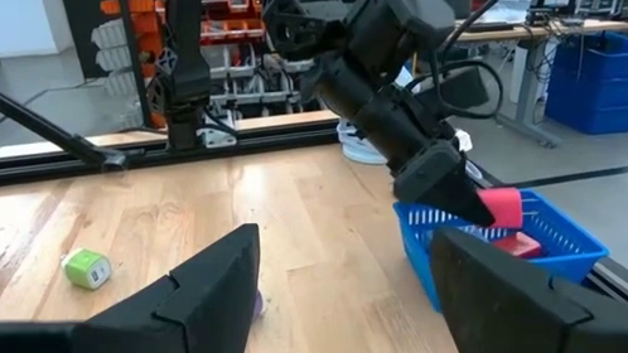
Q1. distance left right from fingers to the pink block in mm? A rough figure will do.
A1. right by 170 millimeters

